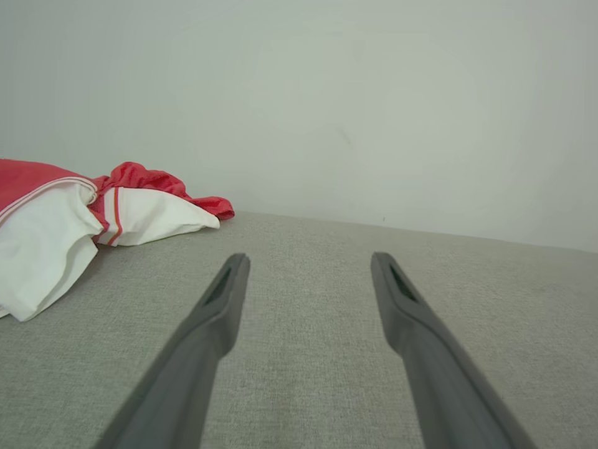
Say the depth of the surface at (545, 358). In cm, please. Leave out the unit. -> 24.5
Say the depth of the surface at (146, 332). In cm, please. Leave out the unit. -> 21.5
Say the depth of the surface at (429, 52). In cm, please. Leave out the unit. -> 53.4
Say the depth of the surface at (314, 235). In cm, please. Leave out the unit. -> 37.3
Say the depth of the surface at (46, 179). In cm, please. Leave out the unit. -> 26.5
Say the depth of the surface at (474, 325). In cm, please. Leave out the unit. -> 26.7
